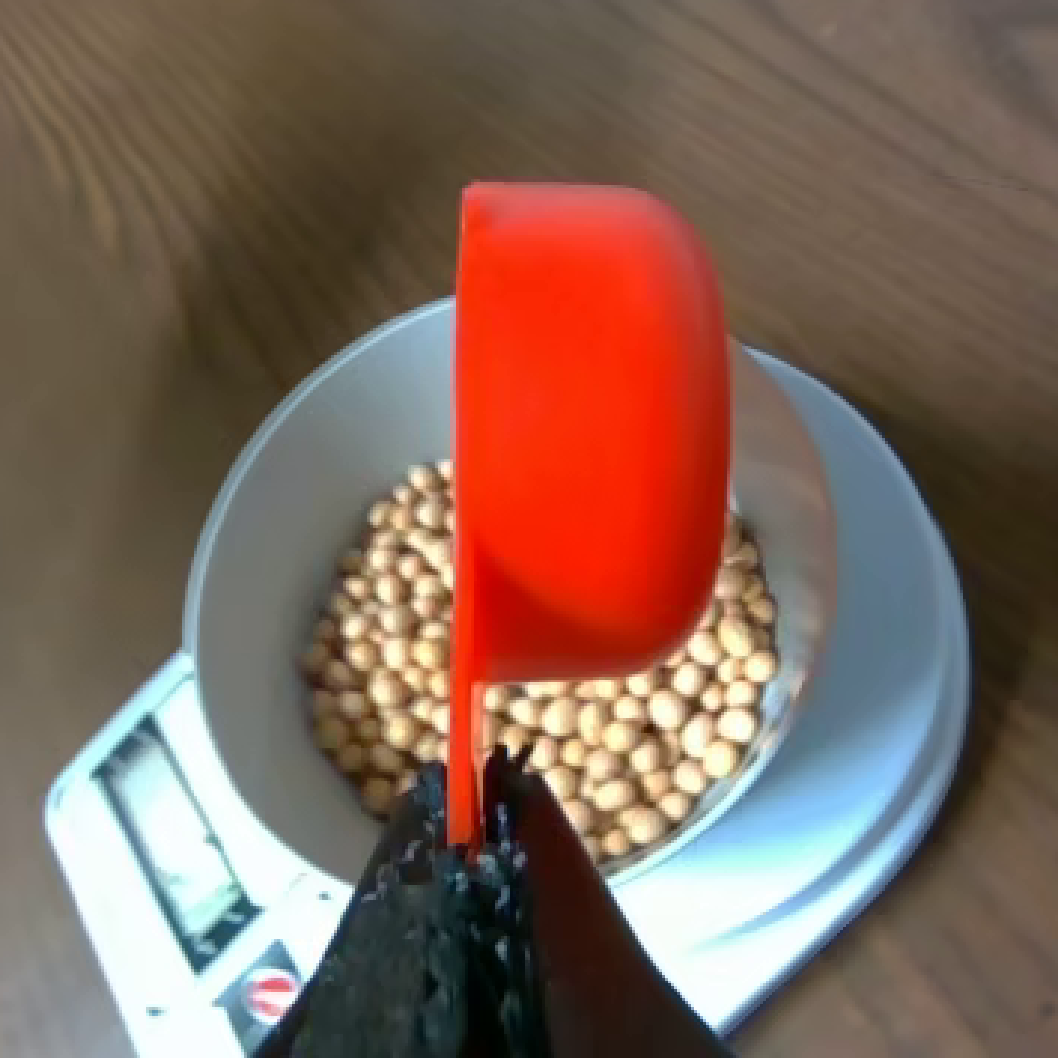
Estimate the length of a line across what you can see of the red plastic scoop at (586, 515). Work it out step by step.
Physical size ≈ 2.9 cm
Endpoints: (456, 514), (721, 518)
Size in the image = sqrt((721 - 456)^2 + (518 - 514)^2) = 265 px
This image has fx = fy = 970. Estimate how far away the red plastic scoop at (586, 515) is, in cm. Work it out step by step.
Distance = focal length * physical size / size in the image = 970 * 2.9 / 265 = 10.6 cm
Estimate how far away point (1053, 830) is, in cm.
19.3
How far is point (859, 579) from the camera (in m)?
0.189
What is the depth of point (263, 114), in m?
0.403
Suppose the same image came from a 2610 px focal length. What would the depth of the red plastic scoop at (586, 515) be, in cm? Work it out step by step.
Distance = focal length * physical size / size in the image = 2610 * 2.9 / 265 = 28.6 cm
